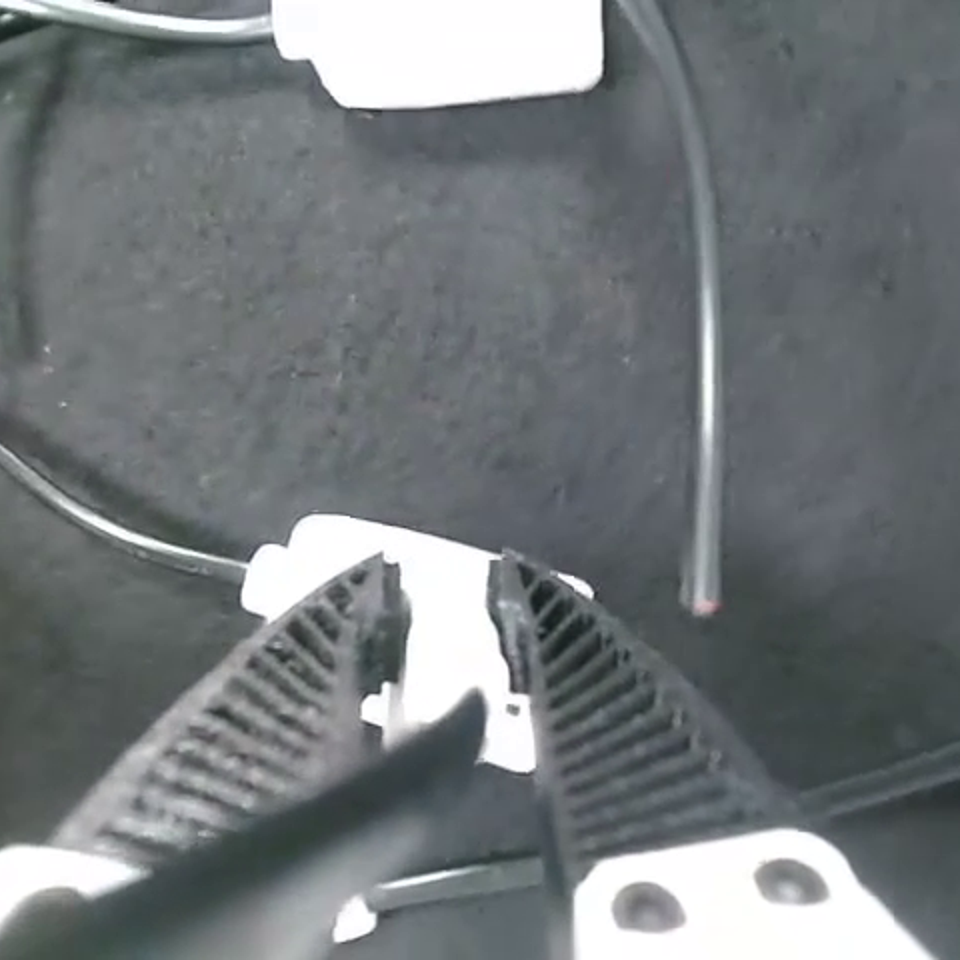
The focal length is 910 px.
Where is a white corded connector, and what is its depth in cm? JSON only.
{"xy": [383, 55], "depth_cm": 15.0}
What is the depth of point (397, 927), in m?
0.154
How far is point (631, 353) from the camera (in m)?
0.152
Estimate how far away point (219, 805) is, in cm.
8.6
